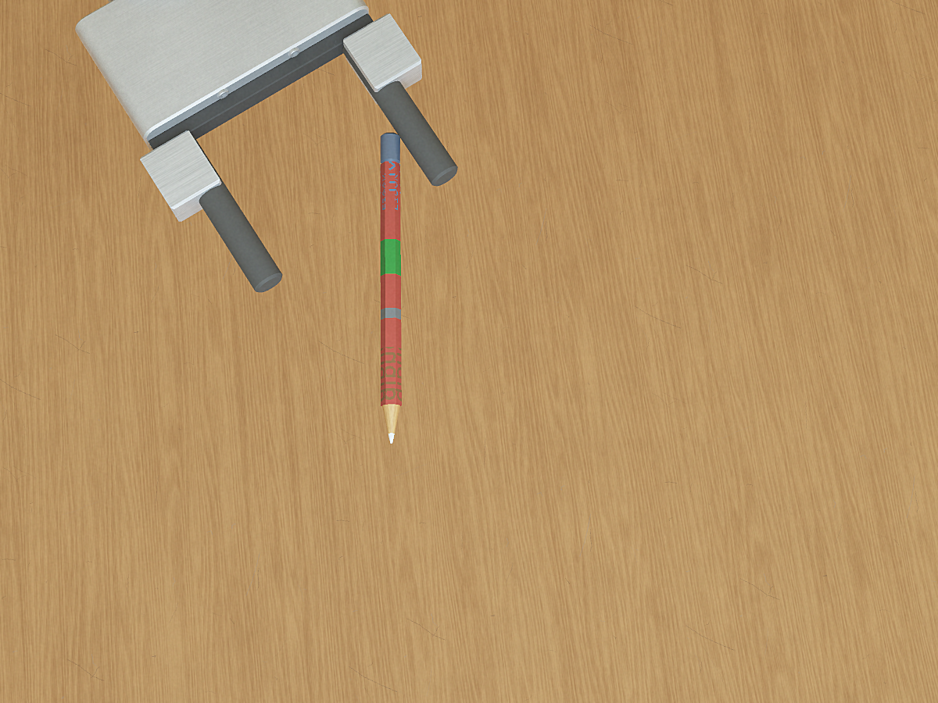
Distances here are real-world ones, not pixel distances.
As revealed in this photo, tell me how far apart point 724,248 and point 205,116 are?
44.36 inches

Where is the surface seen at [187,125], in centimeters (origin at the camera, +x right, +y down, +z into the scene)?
(-11.6, -9.3, 56.4)

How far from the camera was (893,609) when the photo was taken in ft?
4.917

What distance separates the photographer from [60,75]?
166.9 centimetres

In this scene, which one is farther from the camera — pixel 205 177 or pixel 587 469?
pixel 587 469

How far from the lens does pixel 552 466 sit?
1.540m

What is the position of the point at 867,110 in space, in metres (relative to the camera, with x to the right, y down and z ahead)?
(0.484, -0.293, 1.665)

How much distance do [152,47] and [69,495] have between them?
105.2cm

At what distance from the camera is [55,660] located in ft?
4.842

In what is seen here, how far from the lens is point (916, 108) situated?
5.468 feet

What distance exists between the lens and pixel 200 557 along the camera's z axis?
150.8 centimetres

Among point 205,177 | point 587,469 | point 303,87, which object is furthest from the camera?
point 303,87

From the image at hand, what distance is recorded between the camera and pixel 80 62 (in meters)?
1.674

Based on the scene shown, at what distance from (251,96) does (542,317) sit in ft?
3.406

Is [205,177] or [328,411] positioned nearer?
[205,177]

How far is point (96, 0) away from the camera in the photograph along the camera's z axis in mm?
1698

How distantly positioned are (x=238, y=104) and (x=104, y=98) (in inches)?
45.92

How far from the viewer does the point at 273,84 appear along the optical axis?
57.0 centimetres

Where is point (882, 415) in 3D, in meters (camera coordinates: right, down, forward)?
(0.471, 0.073, 1.559)

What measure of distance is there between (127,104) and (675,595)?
42.32 inches

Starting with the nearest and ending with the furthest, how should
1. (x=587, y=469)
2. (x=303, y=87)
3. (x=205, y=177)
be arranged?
(x=205, y=177) → (x=587, y=469) → (x=303, y=87)

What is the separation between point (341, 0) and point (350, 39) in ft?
0.055
